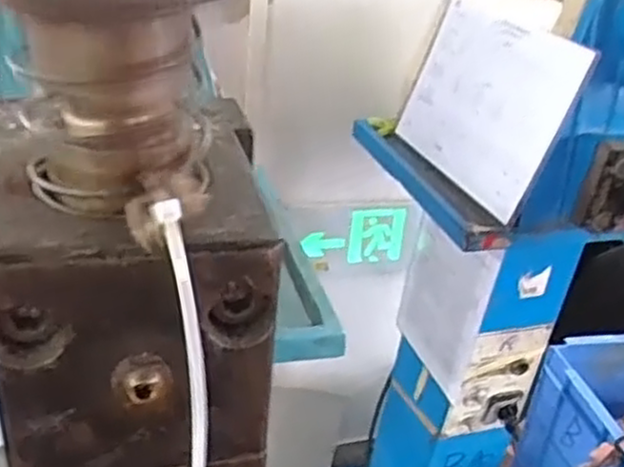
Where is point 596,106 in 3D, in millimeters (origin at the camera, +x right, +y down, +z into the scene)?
(314, -140, 843)

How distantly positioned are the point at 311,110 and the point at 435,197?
34.5cm

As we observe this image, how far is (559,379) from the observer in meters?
1.300

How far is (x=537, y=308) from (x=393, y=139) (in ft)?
1.006

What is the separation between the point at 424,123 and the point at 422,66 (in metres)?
0.085

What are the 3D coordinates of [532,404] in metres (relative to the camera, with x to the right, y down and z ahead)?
(0.417, 0.324, 1.401)

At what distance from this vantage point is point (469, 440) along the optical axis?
1128mm

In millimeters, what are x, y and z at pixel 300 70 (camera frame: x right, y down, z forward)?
(-16, -242, 1163)

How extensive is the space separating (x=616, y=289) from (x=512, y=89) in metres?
0.661

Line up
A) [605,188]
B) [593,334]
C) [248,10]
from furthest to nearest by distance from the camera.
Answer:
[593,334] > [248,10] > [605,188]

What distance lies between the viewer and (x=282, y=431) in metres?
1.469

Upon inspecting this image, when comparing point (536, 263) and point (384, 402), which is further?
point (384, 402)

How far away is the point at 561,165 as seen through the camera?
85.5 centimetres

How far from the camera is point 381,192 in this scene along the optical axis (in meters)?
1.214

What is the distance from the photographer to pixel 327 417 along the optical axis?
1422mm

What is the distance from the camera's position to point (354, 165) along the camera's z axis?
119.7 centimetres

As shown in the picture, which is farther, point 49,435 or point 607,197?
point 607,197

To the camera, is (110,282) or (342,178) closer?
(110,282)

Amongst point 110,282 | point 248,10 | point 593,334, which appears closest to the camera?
point 110,282

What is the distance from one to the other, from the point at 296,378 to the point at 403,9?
26.69 inches

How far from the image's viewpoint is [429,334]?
1113mm

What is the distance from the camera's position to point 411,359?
116.6 centimetres

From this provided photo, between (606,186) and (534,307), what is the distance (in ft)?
0.857
